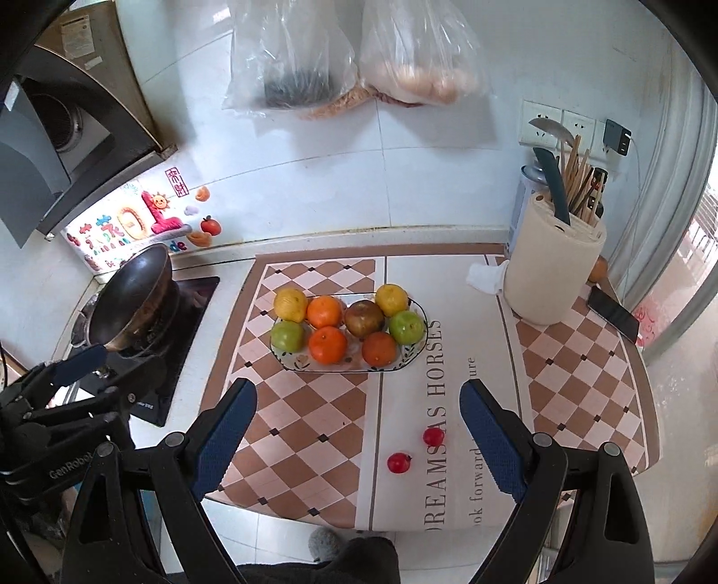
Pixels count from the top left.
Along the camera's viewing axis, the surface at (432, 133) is 16.4in out.
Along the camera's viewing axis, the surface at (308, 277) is 24.1in out.
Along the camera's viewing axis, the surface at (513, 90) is 12.4in out.
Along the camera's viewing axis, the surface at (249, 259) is 27.2in out.
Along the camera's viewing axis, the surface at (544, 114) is 13.0in out.
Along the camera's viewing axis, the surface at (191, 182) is 20.2in out.
